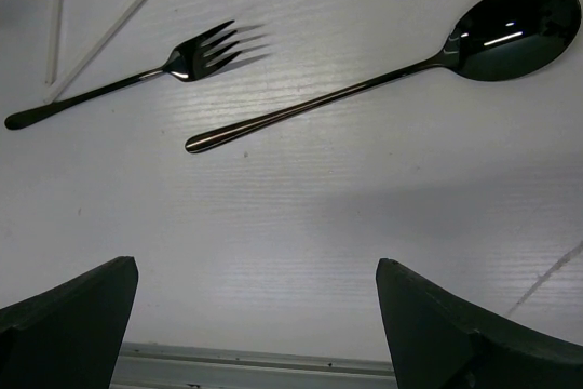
Question: How far do the arm's fingertips sit from the silver fork, in millimetres?
Answer: 157 millimeters away.

Question: Which way, and how far, should the hand shift sideways to be centered on the black spoon @ [516, 30], in millimetres?
Answer: Should be 111 millimeters to the right.

Question: how far forward along the tool axis is the black spoon @ [516, 30] relative to the finger tips
[millimetres]
Answer: Approx. 95 millimeters.

